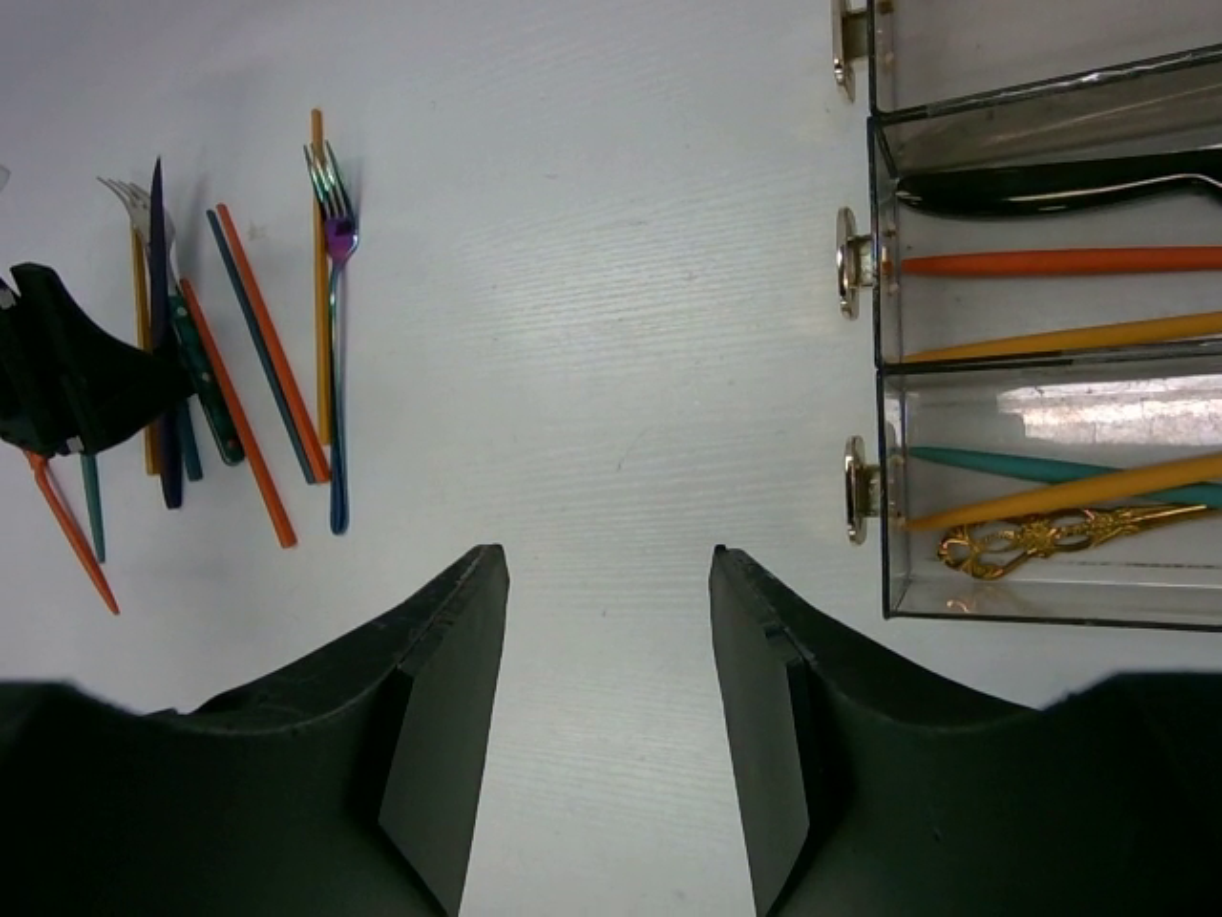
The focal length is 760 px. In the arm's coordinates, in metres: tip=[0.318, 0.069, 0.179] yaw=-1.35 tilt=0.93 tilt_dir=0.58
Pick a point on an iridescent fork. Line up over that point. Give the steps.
Iridescent fork: pixel (340, 230)
Spot straight below the gripper: (795, 500)
Gap right in the picture ~ -0.245 m
Gap up in the picture ~ 0.141 m
Picture right, in the arm's axes = (cos(yaw), sin(yaw)) = (cos(-1.35), sin(-1.35)) = (0.219, -0.976)
Picture up, in the arm's axes = (-sin(yaw), cos(yaw)) = (0.976, 0.219)
Move = gap right * picture right + gap up * picture up = -0.245 * (0.219, -0.976) + 0.141 * (0.976, 0.219) = (0.084, 0.270) m
Goal = tip + move = (0.318, 0.069) + (0.084, 0.270) = (0.402, 0.339) m
Distance to move = sqrt(0.084**2 + 0.270**2) = 0.283 m
Lined up before moving (within 0.02 m)? 0.283 >= 0.02, so no
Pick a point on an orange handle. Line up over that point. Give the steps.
Orange handle: pixel (260, 472)
Spot straight below the gripper: (795, 500)
Gap right in the picture ~ -0.311 m
Gap up in the picture ~ 0.007 m
Picture right, in the arm's axes = (cos(yaw), sin(yaw)) = (cos(-1.35), sin(-1.35)) = (0.219, -0.976)
Picture up, in the arm's axes = (-sin(yaw), cos(yaw)) = (0.976, 0.219)
Move = gap right * picture right + gap up * picture up = -0.311 * (0.219, -0.976) + 0.007 * (0.976, 0.219) = (-0.061, 0.305) m
Goal = tip + move = (0.318, 0.069) + (-0.061, 0.305) = (0.257, 0.374) m
Distance to move = sqrt((-0.061)**2 + 0.305**2) = 0.311 m
Lined up before moving (within 0.02 m)? 0.311 >= 0.02, so no
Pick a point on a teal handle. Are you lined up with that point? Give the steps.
Teal handle: pixel (193, 352)
Spot straight below the gripper: (795, 500)
Gap right in the picture ~ -0.362 m
Gap up in the picture ~ 0.081 m
Picture right, in the arm's axes = (cos(yaw), sin(yaw)) = (cos(-1.35), sin(-1.35)) = (0.219, -0.976)
Picture up, in the arm's axes = (-sin(yaw), cos(yaw)) = (0.976, 0.219)
Move = gap right * picture right + gap up * picture up = -0.362 * (0.219, -0.976) + 0.081 * (0.976, 0.219) = (0.000, 0.371) m
Goal = tip + move = (0.318, 0.069) + (0.000, 0.371) = (0.318, 0.440) m
Distance to move = sqrt(0.000**2 + 0.371**2) = 0.371 m
Lined up (within 0.02 m)? 0.371 >= 0.02, so no
